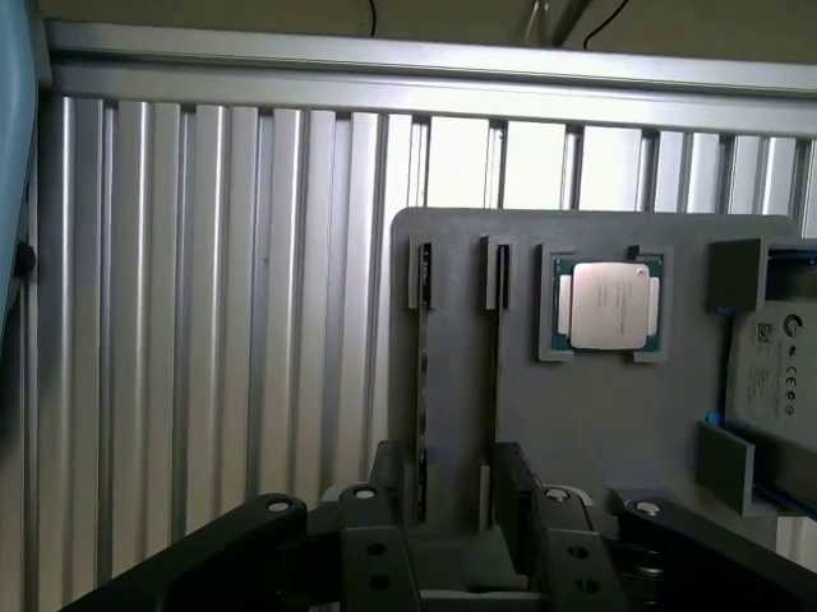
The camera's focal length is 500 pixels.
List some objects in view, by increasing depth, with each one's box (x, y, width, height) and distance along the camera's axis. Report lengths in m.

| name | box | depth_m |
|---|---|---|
| silver computer processor | [569, 263, 87, 88] | 0.242 |
| gray plastic tray | [389, 209, 409, 337] | 0.260 |

